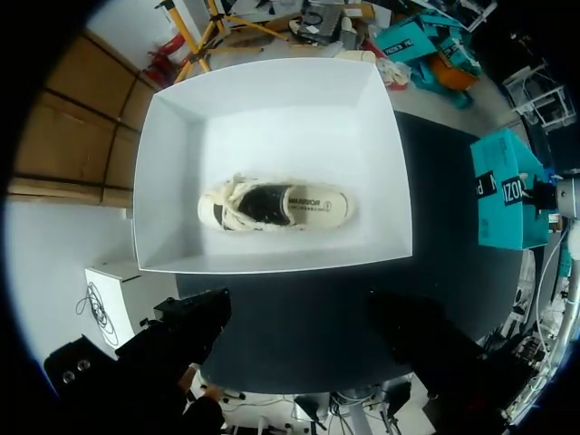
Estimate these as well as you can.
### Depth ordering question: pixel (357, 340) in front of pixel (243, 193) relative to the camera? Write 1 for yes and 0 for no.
0

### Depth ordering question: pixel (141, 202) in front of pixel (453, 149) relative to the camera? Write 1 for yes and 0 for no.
1

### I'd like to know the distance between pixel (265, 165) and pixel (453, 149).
46.9 cm

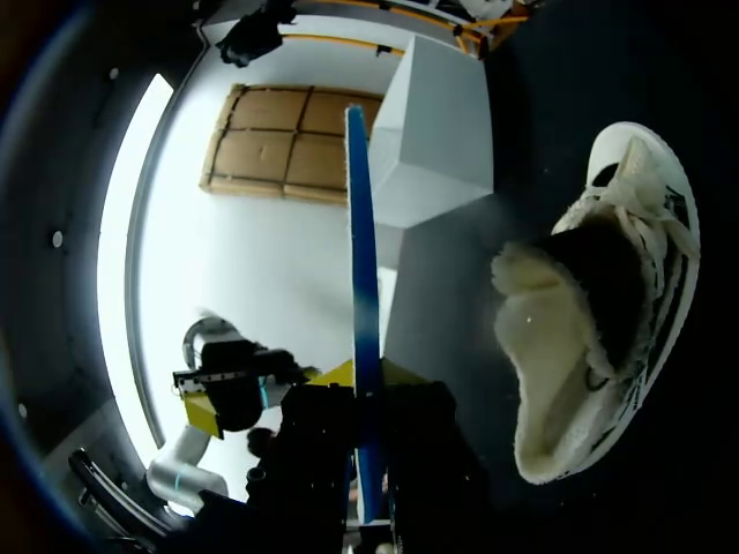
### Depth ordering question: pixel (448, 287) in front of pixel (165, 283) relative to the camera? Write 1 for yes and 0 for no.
1

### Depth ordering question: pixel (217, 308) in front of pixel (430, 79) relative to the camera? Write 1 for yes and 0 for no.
0

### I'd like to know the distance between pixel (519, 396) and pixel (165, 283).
190.9 cm

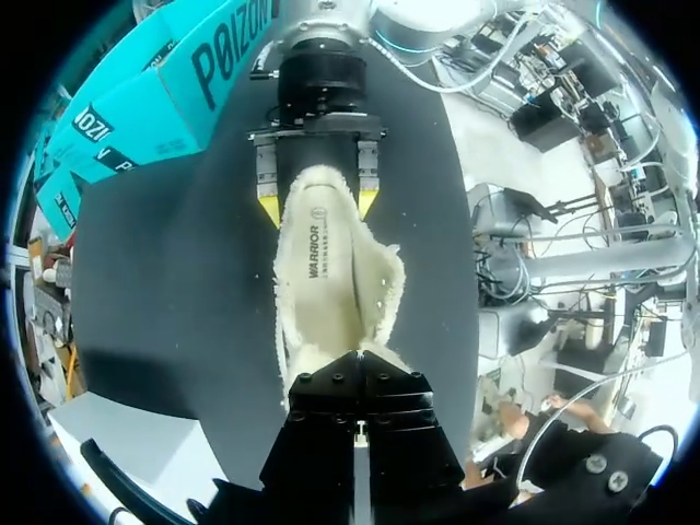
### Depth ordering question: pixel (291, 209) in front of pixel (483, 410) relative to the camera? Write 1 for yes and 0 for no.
1

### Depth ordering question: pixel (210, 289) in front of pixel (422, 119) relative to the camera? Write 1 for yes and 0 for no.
1

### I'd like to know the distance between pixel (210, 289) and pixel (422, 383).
23.5 cm

